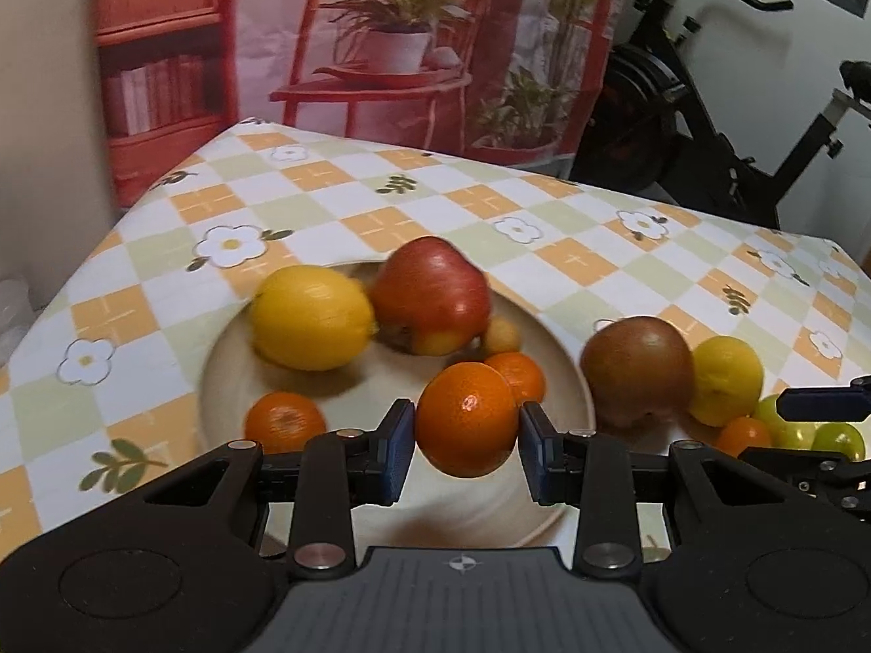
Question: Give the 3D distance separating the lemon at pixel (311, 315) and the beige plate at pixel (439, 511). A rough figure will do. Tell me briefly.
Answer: roughly 11 centimeters

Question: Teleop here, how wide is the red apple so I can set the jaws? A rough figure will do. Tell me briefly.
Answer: 6 centimeters wide.

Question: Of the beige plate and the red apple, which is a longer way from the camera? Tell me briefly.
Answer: The farther one is the red apple.

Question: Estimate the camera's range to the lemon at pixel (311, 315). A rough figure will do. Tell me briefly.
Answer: Depth: 22 centimeters.

